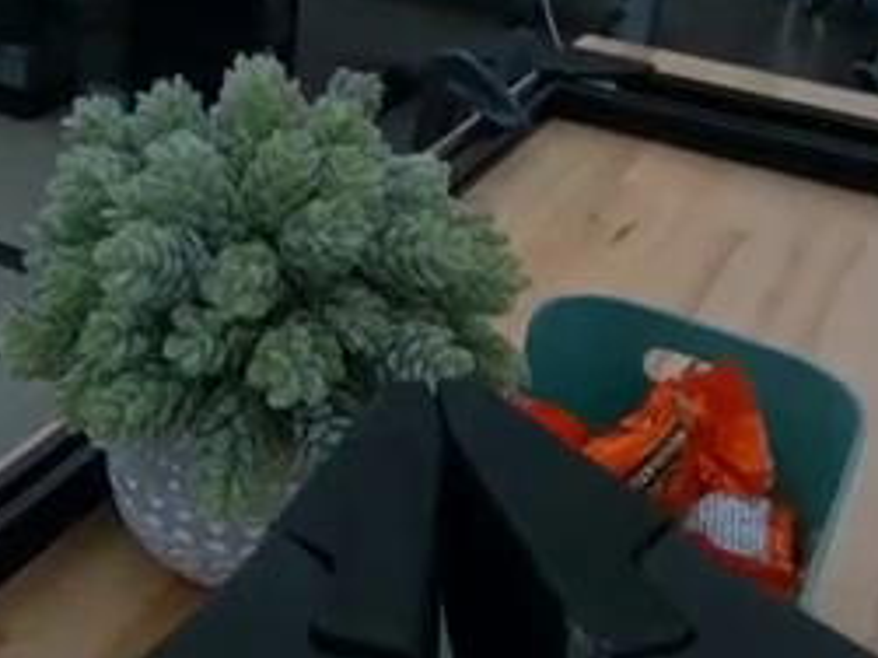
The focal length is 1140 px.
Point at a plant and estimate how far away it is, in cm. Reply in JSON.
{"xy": [264, 267], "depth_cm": 27.2}
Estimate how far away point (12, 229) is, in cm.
232.8
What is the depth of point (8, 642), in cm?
31.5
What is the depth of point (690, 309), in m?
0.503
